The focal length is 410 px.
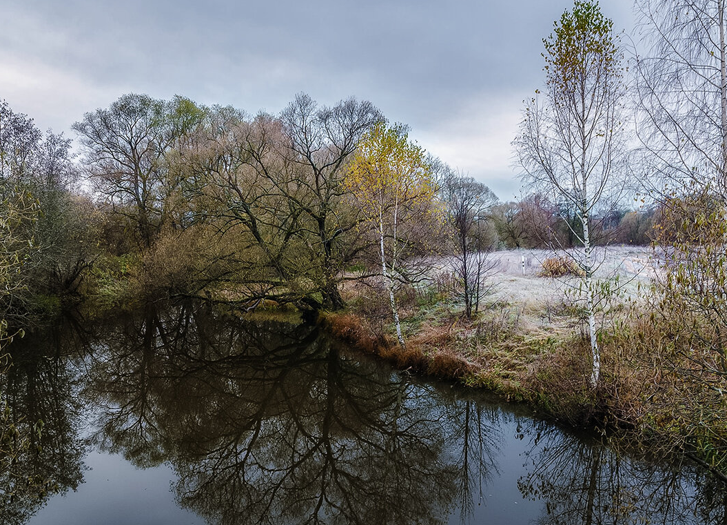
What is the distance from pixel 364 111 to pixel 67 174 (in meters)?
14.5

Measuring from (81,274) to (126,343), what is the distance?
946cm

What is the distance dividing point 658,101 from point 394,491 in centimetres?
712

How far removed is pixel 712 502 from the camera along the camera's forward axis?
4907mm

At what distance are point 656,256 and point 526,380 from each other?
4.34 metres

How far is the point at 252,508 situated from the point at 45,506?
275cm

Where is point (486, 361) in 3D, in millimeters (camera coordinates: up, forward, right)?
(-2242, 9268, 2796)

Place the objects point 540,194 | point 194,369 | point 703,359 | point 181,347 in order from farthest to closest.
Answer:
1. point 181,347
2. point 194,369
3. point 540,194
4. point 703,359

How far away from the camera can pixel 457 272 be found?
40.0 ft

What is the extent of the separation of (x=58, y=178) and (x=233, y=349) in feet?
38.7

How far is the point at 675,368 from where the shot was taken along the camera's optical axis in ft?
12.9

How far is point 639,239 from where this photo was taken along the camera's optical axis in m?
27.0

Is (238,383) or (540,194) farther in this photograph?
(238,383)

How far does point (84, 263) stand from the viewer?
64.6ft

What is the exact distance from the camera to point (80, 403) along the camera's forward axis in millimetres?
9117

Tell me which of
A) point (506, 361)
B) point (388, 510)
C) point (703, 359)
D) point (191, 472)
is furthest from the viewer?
point (506, 361)

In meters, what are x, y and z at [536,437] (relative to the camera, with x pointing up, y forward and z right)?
(-3.01, 6.99, 2.98)

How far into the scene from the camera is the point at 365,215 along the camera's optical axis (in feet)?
42.6

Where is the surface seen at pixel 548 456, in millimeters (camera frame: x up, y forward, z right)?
(-3049, 6407, 2912)

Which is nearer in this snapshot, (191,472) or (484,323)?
(191,472)

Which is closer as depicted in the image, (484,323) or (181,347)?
(484,323)

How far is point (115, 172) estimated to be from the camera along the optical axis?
69.0 ft

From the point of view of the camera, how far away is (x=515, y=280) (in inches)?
616
